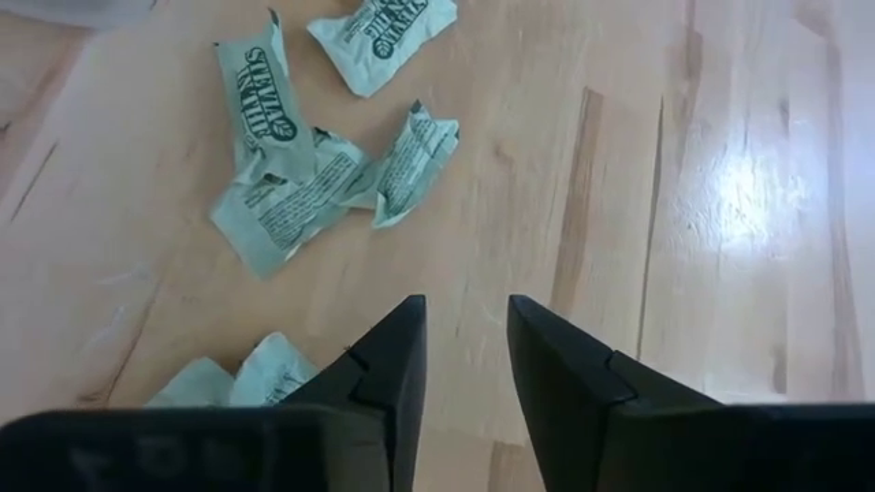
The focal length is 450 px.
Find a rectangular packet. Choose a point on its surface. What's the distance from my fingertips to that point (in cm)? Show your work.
Where the fingertips would meet: pixel (476, 320), depth ≈ 10.9 cm
Rectangular packet: pixel (271, 130), depth ≈ 14.0 cm
Ahead = object depth - fingertip depth = 14.0 - 10.9 = 3.1 cm
Right of the fingertips ≈ -6.1 cm
Down from the fingertips ≈ -5.4 cm
Total distance = sqrt(ahead^2 + right^2 + down^2) = sqrt(3.1^2 + (-6.1)^2 + (-5.4)^2) = 8.7 cm
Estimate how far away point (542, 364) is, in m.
0.080
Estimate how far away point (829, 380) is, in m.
0.215
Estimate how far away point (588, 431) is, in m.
0.063
